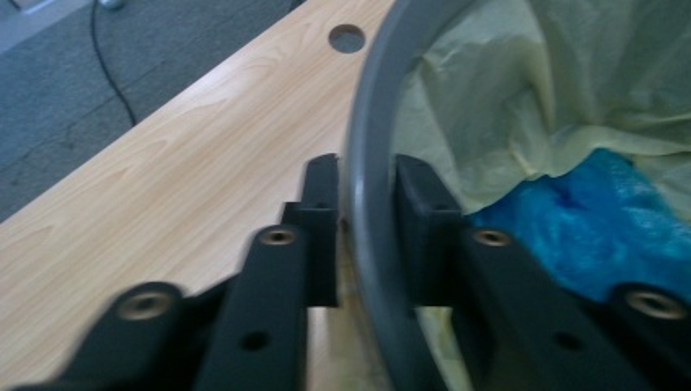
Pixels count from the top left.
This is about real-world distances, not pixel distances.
Operator: Let me check the distance from the spot at (316, 232) to the spot at (191, 142). Tell me briefly.
Robot: About 0.372 m, straight-line.
Operator: Give the range difference of the spot at (56, 254) relative to the spot at (558, 38). Tell me briefly.
Robot: My estimate is 0.186 m.
Operator: Next: the spot at (191, 142) or the spot at (316, 232), which is closer to the camera? Tell me briefly.
Robot: the spot at (316, 232)
Operator: Work out how far the spot at (602, 41) is from the camera's viewpoint. Tell me briefly.
Robot: The depth is 0.177 m.
Operator: How far is the spot at (444, 69) from where the picture was taken? Tell me briefly.
Robot: I'd estimate 0.130 m.
